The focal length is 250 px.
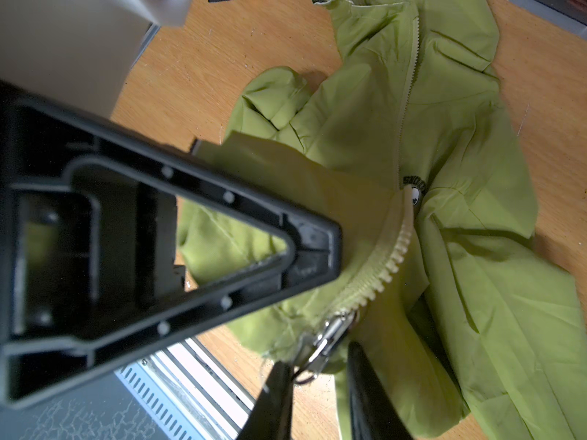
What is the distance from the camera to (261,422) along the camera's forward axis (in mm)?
62

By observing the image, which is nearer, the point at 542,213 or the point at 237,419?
the point at 542,213

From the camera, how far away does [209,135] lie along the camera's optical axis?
45.4 cm

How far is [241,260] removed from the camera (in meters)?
0.07

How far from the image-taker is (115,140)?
0.06m

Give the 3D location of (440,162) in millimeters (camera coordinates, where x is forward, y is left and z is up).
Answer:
(316, -201, 74)

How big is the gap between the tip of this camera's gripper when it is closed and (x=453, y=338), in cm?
26.7

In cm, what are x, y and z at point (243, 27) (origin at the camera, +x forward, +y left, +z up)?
(45.8, 8.9, 33.1)

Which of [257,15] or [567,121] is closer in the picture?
[567,121]

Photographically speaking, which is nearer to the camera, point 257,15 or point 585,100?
point 585,100

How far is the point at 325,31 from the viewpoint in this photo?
0.42 m

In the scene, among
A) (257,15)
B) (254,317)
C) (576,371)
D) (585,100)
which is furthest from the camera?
(257,15)

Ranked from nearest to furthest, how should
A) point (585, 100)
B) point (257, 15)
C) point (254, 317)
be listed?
1. point (254, 317)
2. point (585, 100)
3. point (257, 15)

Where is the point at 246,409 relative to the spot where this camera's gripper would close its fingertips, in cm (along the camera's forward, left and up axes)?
(29.4, 7.9, -22.3)

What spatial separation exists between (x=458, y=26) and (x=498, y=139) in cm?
18.3

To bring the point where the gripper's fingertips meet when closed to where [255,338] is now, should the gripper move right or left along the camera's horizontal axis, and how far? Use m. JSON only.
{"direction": "left", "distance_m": 0.020}

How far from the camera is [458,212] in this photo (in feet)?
1.03

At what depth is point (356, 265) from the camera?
0.07m

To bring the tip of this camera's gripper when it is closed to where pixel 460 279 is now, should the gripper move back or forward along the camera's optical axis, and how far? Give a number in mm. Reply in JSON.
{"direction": "forward", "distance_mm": 190}

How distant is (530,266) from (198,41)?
0.62 m

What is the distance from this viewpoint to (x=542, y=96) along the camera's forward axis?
0.32 metres

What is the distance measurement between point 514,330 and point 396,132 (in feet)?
0.90

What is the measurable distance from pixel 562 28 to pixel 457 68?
0.20 m

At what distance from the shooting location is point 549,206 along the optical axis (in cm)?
30.8

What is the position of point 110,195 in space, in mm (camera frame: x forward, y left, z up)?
(68, 46, 6)

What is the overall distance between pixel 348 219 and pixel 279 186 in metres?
0.02

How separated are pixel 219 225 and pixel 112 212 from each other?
1.03 inches
